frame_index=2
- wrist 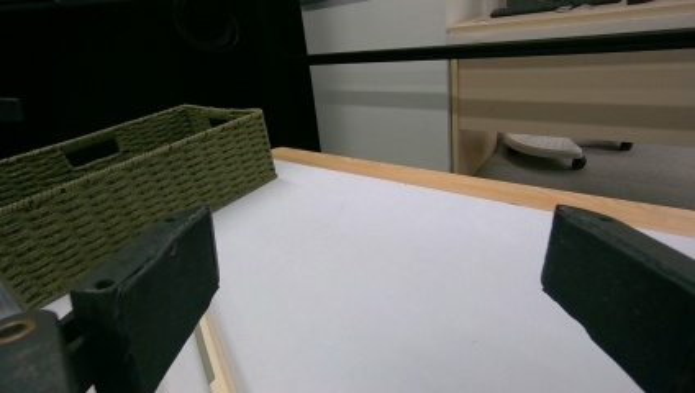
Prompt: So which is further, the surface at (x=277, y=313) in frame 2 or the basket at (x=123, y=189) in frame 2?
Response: the basket at (x=123, y=189) in frame 2

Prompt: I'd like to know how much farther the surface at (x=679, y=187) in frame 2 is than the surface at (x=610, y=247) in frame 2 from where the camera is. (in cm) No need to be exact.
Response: about 138 cm

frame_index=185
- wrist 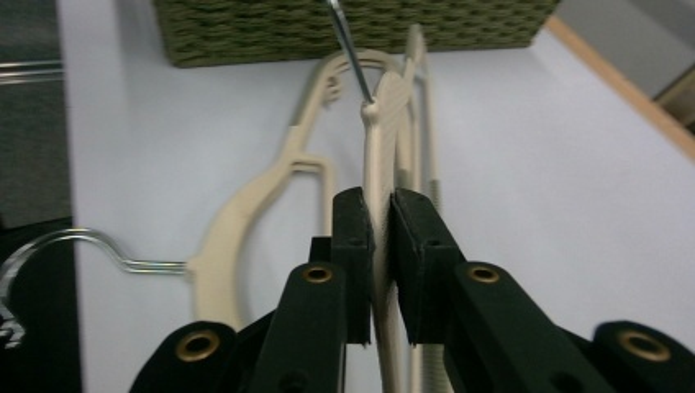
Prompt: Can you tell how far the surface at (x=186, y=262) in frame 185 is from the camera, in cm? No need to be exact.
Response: about 18 cm

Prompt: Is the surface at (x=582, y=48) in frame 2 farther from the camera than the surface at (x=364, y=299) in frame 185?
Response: yep

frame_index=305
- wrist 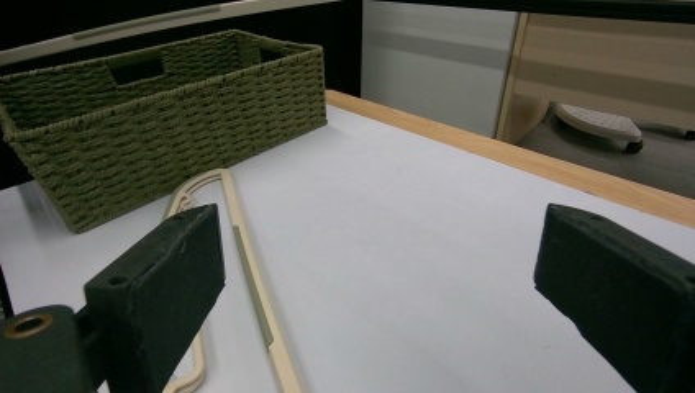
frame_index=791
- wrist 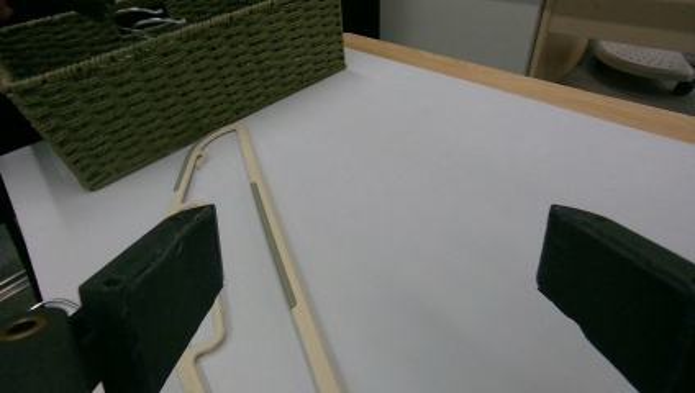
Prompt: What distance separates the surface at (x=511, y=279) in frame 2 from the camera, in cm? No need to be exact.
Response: about 33 cm

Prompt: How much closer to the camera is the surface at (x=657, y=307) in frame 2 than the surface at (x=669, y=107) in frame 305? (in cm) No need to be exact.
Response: 104 cm

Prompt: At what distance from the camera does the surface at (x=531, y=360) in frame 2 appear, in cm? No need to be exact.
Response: about 26 cm

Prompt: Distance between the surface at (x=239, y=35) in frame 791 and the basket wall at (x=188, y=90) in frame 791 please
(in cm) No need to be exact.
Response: about 9 cm

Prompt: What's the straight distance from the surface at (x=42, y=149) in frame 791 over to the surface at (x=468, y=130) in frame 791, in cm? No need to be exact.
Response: about 53 cm

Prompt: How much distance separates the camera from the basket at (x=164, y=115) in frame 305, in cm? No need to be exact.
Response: about 40 cm

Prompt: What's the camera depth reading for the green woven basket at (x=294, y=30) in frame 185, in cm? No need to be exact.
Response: about 27 cm

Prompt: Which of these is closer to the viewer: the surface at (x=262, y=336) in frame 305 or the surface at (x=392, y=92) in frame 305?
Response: the surface at (x=262, y=336) in frame 305

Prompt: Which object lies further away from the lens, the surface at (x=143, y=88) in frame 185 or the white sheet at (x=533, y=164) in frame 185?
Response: the white sheet at (x=533, y=164) in frame 185

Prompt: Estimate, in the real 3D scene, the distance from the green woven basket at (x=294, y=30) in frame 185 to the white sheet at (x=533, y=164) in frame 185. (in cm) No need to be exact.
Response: about 22 cm

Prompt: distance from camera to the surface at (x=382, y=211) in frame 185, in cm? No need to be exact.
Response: about 10 cm

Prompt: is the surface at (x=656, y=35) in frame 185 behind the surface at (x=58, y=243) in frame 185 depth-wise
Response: yep

